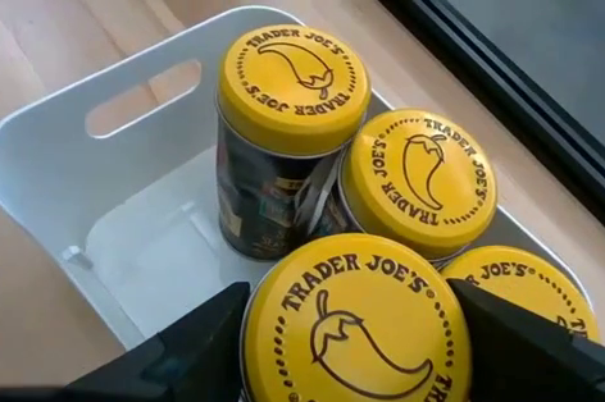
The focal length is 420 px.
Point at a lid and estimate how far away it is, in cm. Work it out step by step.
Position in the image: (356, 339)
Edge pixels: (242, 346), (468, 346)
Size in the image = 468 - 242 = 226 px
True size: about 4.6 cm
Distance = focal length * true size / size in the image = 420 * 4.6 / 226 = 8.5 cm
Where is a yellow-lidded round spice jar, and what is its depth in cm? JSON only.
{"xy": [294, 83], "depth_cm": 12.3}
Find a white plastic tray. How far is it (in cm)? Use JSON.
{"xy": [109, 196], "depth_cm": 20.4}
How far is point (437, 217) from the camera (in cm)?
11.6
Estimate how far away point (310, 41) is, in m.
0.132
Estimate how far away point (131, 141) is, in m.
0.187
